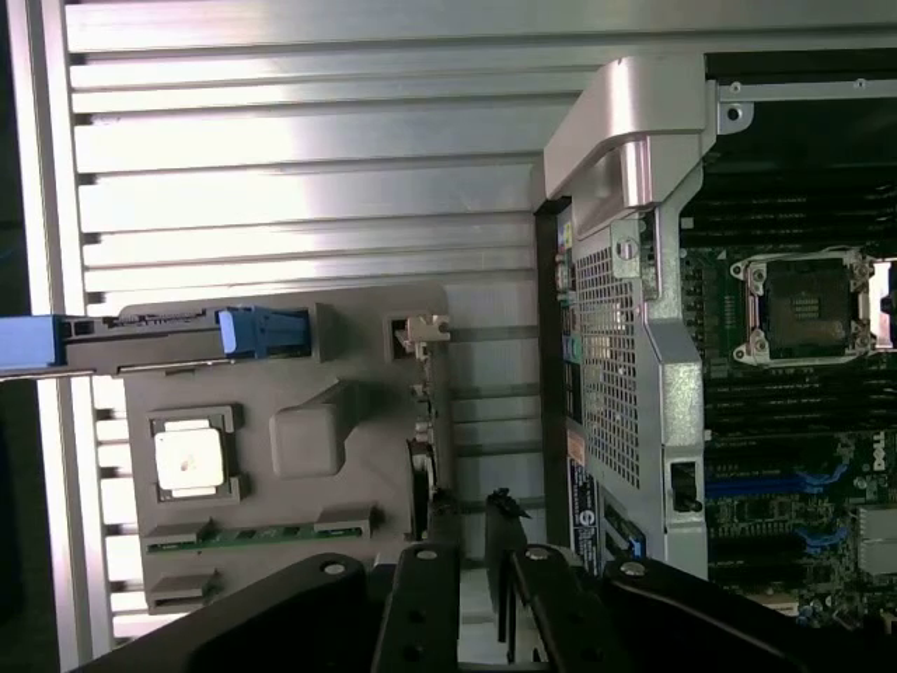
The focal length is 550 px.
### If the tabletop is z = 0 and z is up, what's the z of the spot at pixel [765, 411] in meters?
0.017

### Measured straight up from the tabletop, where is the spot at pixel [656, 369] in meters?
0.164

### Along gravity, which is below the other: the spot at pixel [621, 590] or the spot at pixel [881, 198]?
spot at pixel [881, 198]

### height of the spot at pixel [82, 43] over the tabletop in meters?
0.000

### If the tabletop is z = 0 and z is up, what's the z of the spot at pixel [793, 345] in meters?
0.017

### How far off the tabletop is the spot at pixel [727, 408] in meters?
0.017

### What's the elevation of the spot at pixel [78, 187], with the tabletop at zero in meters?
0.000

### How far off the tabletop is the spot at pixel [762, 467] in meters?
0.016

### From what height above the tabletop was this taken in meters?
0.379

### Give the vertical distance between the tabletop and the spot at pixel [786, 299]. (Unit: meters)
0.017

